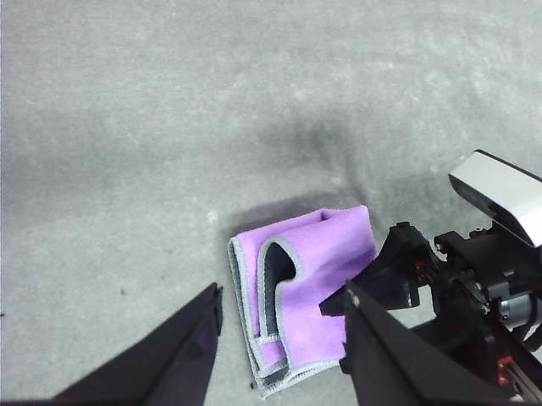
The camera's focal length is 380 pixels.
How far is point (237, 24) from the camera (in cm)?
35.3
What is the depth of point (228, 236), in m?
0.318
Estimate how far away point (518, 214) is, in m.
0.183
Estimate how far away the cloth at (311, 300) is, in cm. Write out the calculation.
True size ~ 13.0 cm
Opposite edges: (294, 218), (325, 368)
Size in the image = sqrt((325 - 294)**2 + (368 - 218)**2) = 153 px
Depth = focal length * true size / size in the image = 380 * 13.0 / 153 = 32.3 cm
